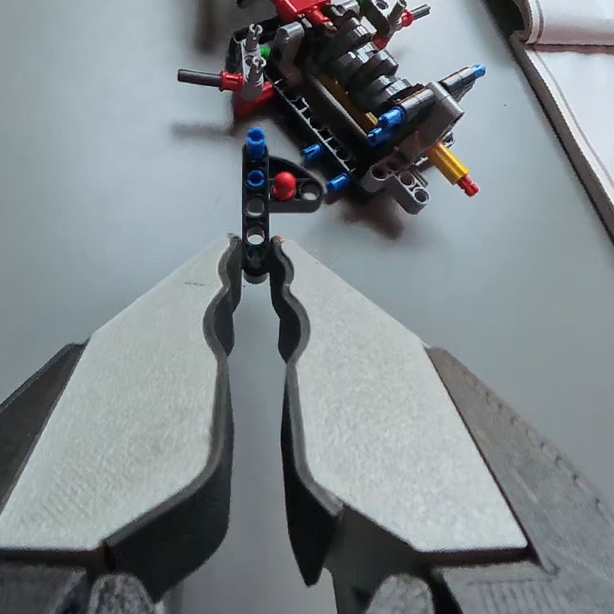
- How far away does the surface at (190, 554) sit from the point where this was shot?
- Depth: 7.1 centimeters.
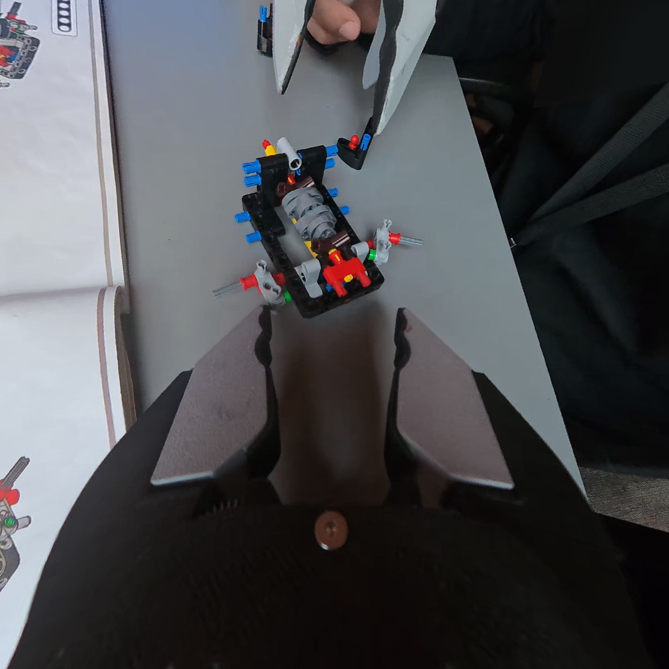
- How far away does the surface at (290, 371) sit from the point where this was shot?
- Depth: 15.3 centimeters.
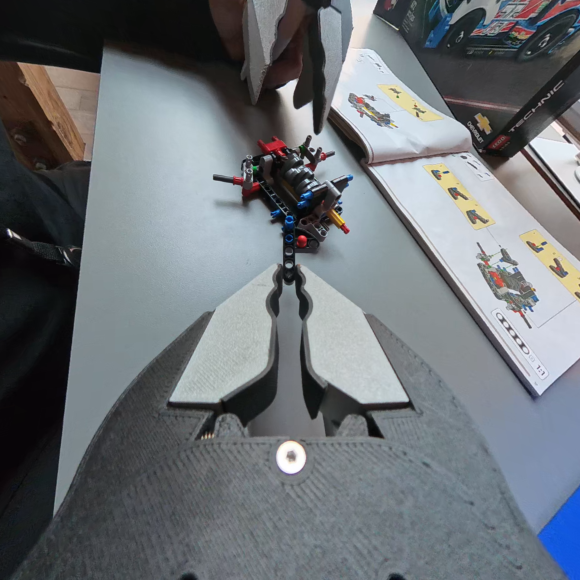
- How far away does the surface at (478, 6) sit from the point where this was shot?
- Depth: 35.7 centimeters.
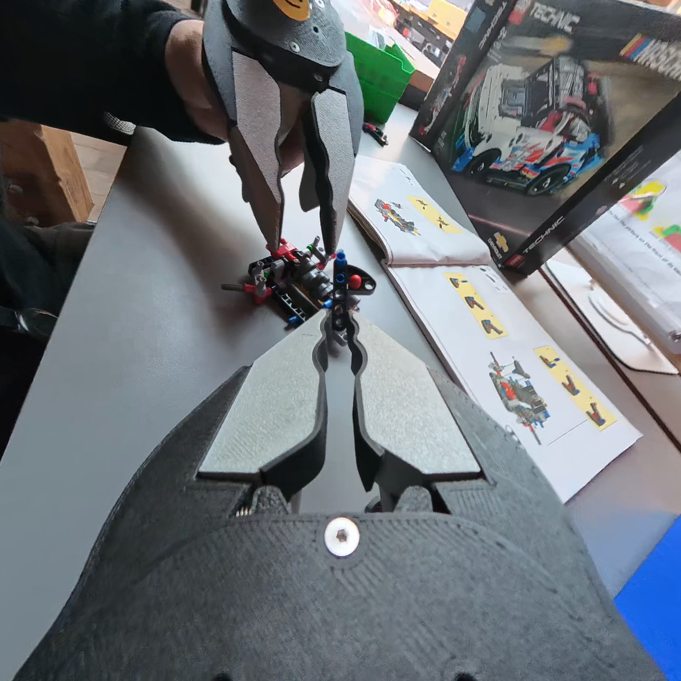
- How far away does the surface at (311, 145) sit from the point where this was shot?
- Depth: 18.4 centimeters.
